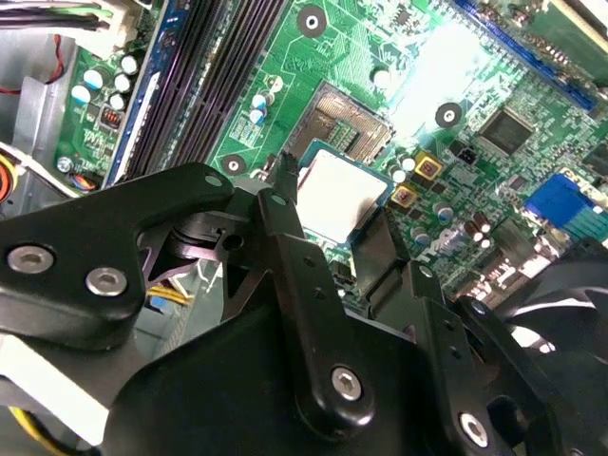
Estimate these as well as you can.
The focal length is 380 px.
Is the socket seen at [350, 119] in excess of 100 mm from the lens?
Yes.
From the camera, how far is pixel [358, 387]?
6.4 cm.
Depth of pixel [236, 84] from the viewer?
16.7 cm.
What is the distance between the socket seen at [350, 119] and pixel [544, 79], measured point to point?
8.5 cm.
